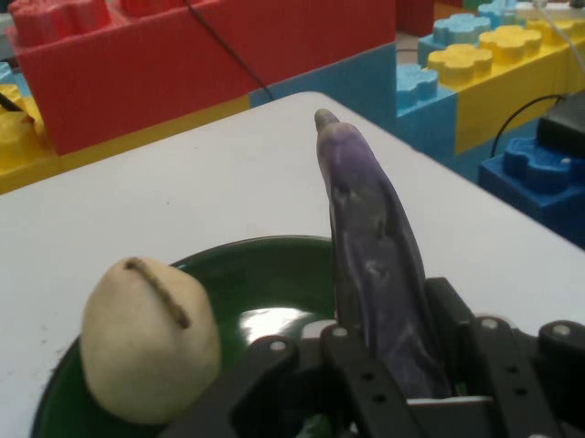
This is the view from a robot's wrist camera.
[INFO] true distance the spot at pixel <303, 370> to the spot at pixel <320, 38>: 83.1 cm
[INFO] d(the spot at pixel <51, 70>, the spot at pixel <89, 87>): 5.1 cm
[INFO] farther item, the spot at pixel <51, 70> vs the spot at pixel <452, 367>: The spot at pixel <51, 70>
